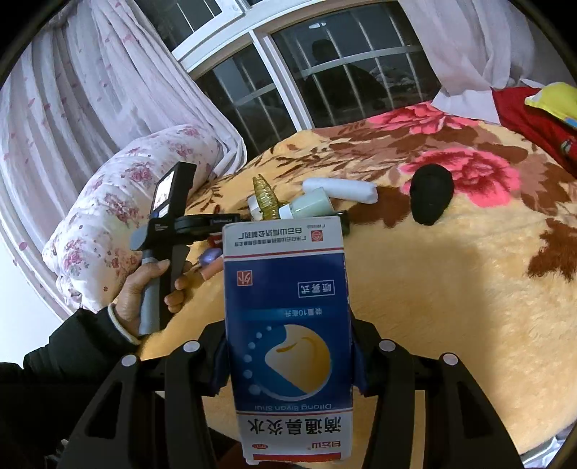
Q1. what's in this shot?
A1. Two black gripper jaws are around an upside-down blue and white box at a bed with a tan floral cover, with assorted small items on it, a hand holding a black device at left and windows behind.

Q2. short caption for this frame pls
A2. Gripper at an upside-down box by a bed

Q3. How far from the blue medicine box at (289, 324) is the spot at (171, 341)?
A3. approx. 18 cm

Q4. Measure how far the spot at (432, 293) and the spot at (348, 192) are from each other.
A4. approx. 18 cm

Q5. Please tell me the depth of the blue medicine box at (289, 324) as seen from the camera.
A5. approx. 8 cm

